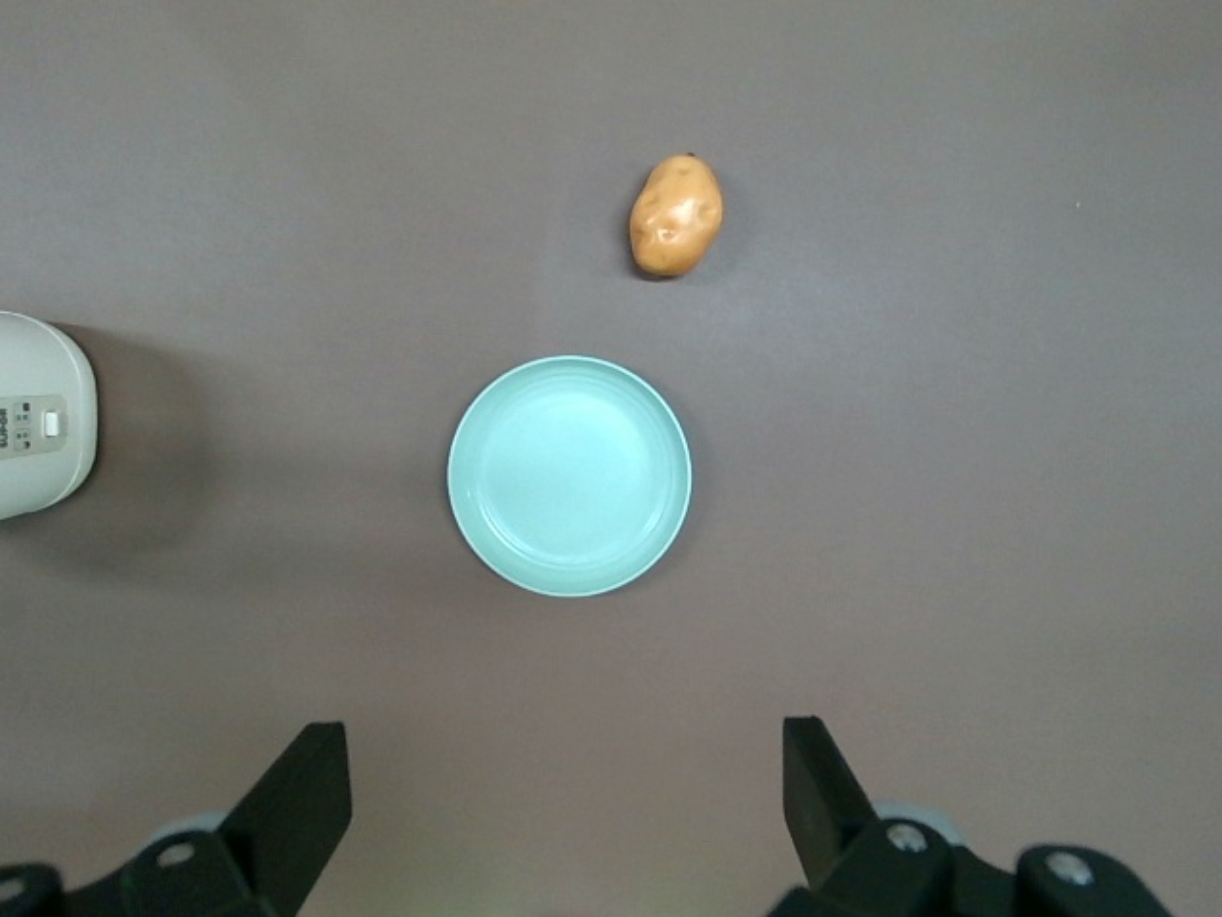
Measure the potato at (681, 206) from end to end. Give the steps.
True size ~ 9.0 cm
Endpoints: (649, 271), (703, 162)
Size in the image = sqrt((703 - 649)**2 + (271 - 162)**2) = 122 px
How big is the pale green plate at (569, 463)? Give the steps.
True size ~ 19.5 cm
Endpoints: (449, 475), (690, 475)
Size in the image = 690 - 449 = 241 px
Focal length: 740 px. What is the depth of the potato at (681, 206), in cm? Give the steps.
Distance = focal length * true size / size in the image = 740 * 9.0 / 122 = 54.6 cm
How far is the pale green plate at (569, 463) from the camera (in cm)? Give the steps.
Distance = focal length * true size / size in the image = 740 * 19.5 / 241 = 59.9 cm
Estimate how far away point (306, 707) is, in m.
0.64
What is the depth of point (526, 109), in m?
0.58
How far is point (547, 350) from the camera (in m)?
0.61
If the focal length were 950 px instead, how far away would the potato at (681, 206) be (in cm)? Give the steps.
Distance = focal length * true size / size in the image = 950 * 9.0 / 122 = 70.1 cm
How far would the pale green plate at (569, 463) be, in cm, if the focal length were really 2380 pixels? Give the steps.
Distance = focal length * true size / size in the image = 2380 * 19.5 / 241 = 192.6 cm
